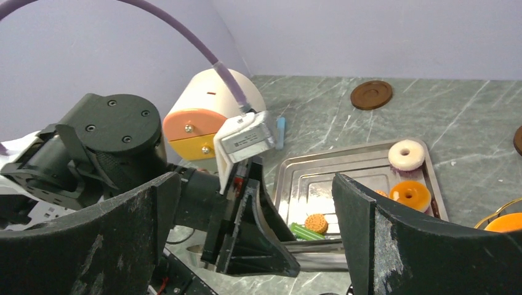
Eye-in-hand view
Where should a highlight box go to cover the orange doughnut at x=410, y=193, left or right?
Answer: right
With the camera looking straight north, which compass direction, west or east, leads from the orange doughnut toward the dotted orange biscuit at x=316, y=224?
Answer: west
